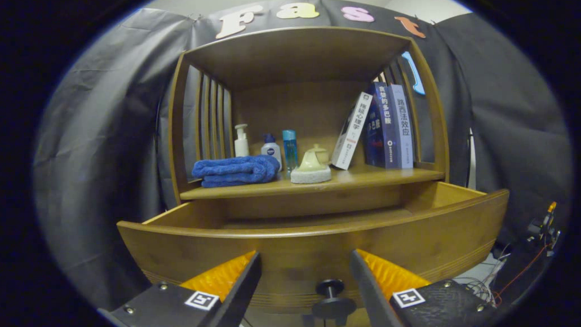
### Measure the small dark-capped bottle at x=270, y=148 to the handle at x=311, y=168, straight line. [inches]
11.4

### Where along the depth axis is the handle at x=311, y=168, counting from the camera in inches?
12.4

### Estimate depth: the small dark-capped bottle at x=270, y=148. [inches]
22.8

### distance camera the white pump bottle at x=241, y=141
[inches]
22.6

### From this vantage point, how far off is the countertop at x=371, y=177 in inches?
12.4

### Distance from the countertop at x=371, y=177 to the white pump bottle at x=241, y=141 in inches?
16.4

